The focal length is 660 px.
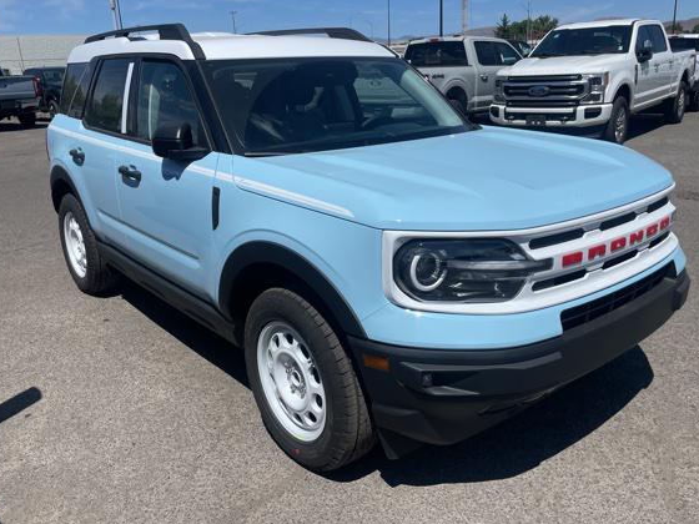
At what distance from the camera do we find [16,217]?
8290 mm

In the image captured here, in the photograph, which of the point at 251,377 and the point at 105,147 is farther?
the point at 105,147

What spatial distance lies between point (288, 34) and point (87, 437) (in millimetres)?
2911

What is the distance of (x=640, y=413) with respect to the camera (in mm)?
3340

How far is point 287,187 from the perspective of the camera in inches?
111

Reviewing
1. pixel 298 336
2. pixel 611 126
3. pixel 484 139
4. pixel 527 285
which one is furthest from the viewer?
pixel 611 126

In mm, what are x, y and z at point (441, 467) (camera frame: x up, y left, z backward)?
(-934, -418, -3021)

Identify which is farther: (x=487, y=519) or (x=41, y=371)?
(x=41, y=371)

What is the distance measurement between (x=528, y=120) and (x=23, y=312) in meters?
8.40

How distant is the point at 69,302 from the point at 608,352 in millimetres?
4194

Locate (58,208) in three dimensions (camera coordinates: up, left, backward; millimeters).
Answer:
(447, 2448, -5608)

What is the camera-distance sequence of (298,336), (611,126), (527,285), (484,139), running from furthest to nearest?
(611,126) → (484,139) → (298,336) → (527,285)

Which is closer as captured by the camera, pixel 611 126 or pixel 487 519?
pixel 487 519

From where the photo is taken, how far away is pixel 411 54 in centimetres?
1399

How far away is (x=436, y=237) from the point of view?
7.75 ft

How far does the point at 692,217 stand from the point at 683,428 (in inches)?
177

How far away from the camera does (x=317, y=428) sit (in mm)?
2966

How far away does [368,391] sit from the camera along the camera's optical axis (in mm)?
2558

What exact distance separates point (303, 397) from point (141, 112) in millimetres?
2097

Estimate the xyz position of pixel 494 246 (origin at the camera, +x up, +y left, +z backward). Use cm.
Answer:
(6, -53, -239)

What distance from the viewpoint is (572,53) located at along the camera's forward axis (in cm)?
1163

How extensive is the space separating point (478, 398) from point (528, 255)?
0.55 meters

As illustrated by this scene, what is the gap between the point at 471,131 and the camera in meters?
3.99
